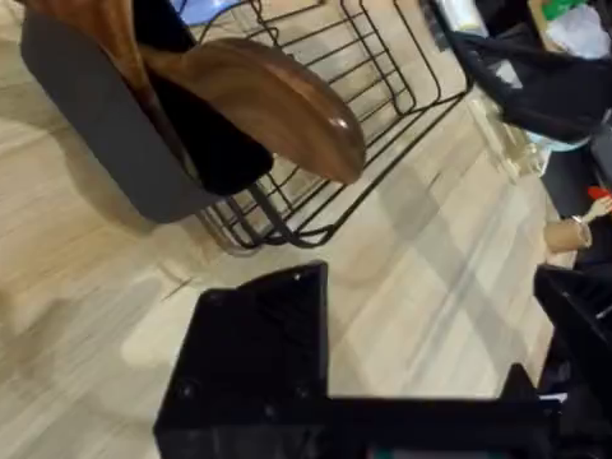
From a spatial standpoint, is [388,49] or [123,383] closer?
[123,383]

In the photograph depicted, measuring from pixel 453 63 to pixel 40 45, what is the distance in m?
0.653

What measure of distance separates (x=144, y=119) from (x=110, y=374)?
0.572 ft

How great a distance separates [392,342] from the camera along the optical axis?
19.50 inches

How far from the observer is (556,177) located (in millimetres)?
952

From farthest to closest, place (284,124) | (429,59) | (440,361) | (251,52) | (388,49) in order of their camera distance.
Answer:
(429,59)
(388,49)
(440,361)
(284,124)
(251,52)

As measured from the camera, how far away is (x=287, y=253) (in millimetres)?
434

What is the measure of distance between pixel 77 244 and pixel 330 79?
1.124 feet

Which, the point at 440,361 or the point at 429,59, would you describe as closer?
the point at 440,361

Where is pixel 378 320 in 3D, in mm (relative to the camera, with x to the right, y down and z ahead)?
(77, 97, 490)

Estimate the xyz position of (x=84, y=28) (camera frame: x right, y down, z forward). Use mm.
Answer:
(-103, -93, 223)

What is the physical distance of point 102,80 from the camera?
9.65 inches

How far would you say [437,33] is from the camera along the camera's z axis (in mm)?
736

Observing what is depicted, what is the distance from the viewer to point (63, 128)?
0.335 m

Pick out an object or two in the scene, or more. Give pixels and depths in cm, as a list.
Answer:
- wooden spoon [269,103]: 18.8 cm
- dark utensil holder [116,128]: 26.6 cm

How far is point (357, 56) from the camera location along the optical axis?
1.935 ft

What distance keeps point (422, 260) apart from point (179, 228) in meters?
0.316

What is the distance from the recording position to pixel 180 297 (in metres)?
0.356
